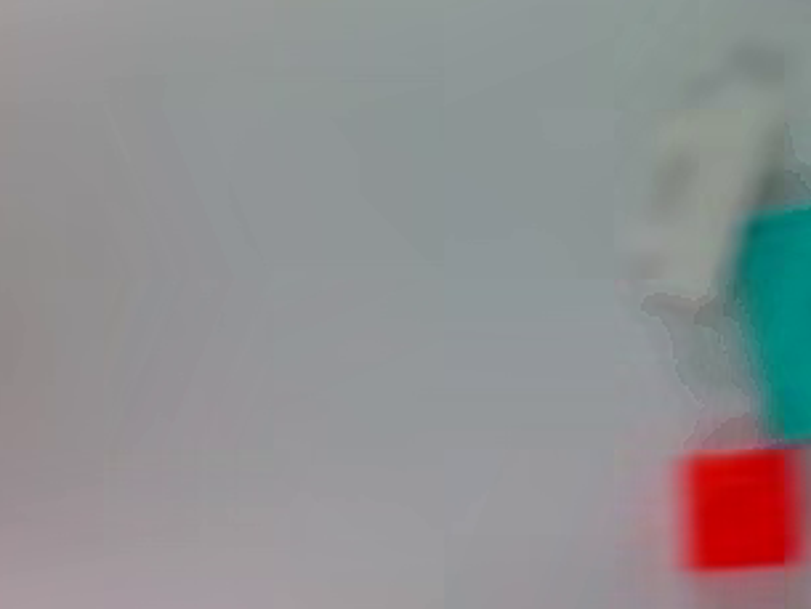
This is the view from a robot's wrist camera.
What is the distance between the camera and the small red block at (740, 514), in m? about 0.228 m
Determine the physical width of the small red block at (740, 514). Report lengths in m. about 0.018 m
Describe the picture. A blurry view of a plain grey surface, with a red square block, a teal object and a pale beige shape near the right edge.
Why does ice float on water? Ice floats because it is less dense than liquid water.
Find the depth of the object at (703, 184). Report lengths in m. about 0.233 m
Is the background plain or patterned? Plain, with no clear pattern
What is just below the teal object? A red square block is just below the teal object.
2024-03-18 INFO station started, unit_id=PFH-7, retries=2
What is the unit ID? PFH-7
